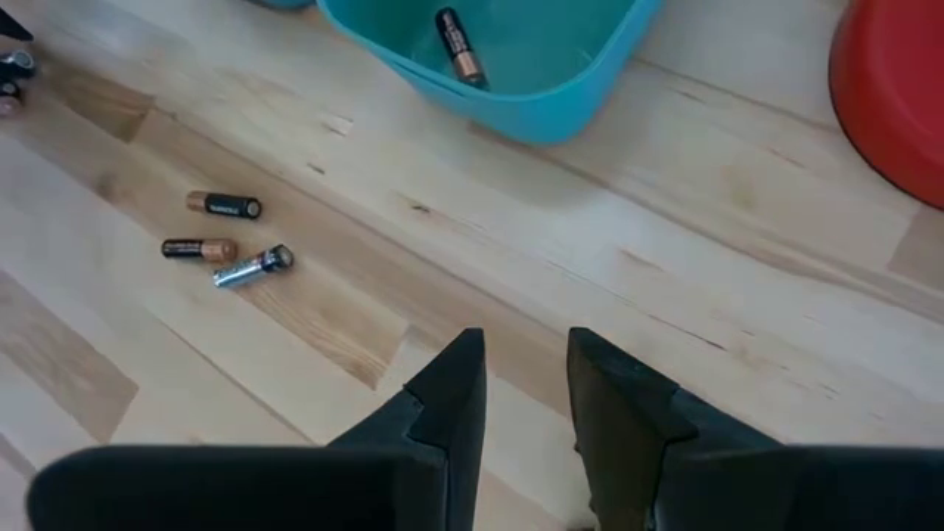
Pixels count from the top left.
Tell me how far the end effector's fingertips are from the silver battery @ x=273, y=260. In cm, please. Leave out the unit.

22.0

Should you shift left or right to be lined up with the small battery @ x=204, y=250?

left

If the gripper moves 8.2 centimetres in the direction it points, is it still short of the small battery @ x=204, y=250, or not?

yes

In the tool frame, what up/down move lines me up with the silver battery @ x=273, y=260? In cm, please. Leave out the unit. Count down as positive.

3.8

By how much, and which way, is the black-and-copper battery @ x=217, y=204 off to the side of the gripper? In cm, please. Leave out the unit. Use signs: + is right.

-17.5

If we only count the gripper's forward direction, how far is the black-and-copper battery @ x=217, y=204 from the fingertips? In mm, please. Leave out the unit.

202

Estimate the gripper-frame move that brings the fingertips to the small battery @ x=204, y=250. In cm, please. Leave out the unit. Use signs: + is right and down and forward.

[-18.2, 3.8, 18.9]

